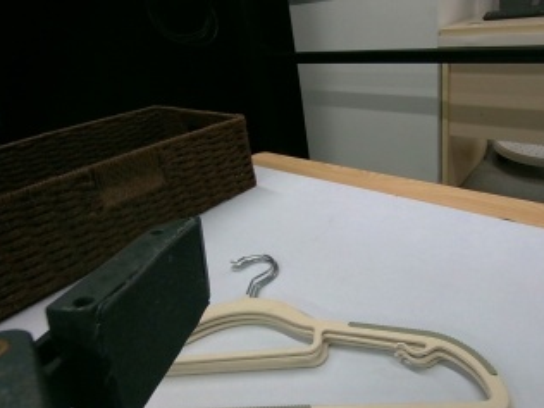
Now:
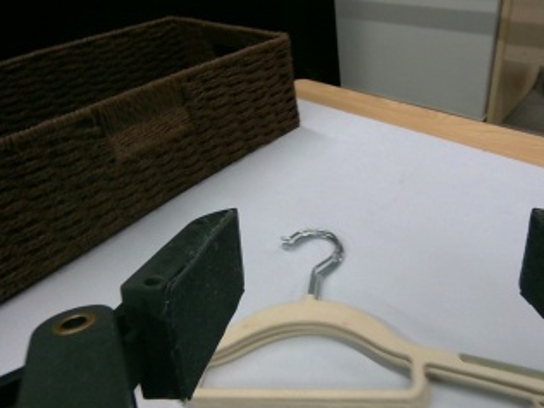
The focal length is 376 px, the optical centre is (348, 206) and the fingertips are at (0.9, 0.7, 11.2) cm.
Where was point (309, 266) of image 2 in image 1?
[250, 279]
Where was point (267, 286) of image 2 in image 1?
[219, 296]
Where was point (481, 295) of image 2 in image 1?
[375, 289]
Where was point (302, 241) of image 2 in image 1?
[247, 265]
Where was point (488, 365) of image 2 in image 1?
[367, 328]
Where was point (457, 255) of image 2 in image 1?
[363, 266]
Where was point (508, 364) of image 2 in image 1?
[382, 325]
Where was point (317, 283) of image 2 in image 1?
[255, 290]
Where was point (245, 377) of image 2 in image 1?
[193, 354]
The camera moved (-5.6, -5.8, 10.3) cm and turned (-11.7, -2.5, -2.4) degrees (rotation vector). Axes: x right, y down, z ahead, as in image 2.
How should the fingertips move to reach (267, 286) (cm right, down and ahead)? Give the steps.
In image 1: (219, 296)
Lens distortion: small
With the camera's turn undone = (219, 296) rotated by (11.7, 2.5, 2.4) degrees = (238, 212)
Disparity in y = 212 - 286 = -74 px
Pixels from centre = 212 - 206 = 6 px
Depth = (focal length × move down - pixels from centre × move ahead) / disparity = (376 × (-5.8) - 6 × 10.3) / (-74) = (-2180.8 - 61.8) / (-74) = -2242.6 / (-74) = 30.3 cm
Right of the camera = (x - centre x) × depth / focal length = (267 - 348) × 30.3 / 376 = -6.5 cm
Down from the camera = (y - centre y) × depth / focal length = (286 - 206) × 30.3 / 376 = 6.4 cm
Offset = (right, down, depth) - fingertips = (-6.5, 6.4, 30.3) - (0.9, 0.7, 11.2) = (-7.4, 5.7, 19.1) cm
Is that point where the fingertips would close? no
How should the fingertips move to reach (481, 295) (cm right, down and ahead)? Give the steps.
In image 1: (375, 289)
Lens distortion: small
With the camera's turn undone = (375, 289) rotated by (11.7, 2.5, 2.4) degrees = (389, 212)
Disparity in x = 389 - 481 = -92 px
Pixels from centre = 389 - 348 = 41 px
Depth = (focal length × move right - pixels from centre × move ahead) / disparity = (376 × (-5.6) - 41 × 10.3) / (-92) = (-2105.6 - 422.3) / (-92) = -2527.9 / (-92) = 27.5 cm
Right of the camera = (x - centre x) × depth / focal length = (481 - 348) × 27.5 / 376 = 9.7 cm
Down from the camera = (y - centre y) × depth / focal length = (295 - 206) × 27.5 / 376 = 6.5 cm
Offset = (right, down, depth) - fingertips = (9.7, 6.5, 27.5) - (0.9, 0.7, 11.2) = (8.8, 5.8, 16.3) cm
Is that point where the fingertips would close? no
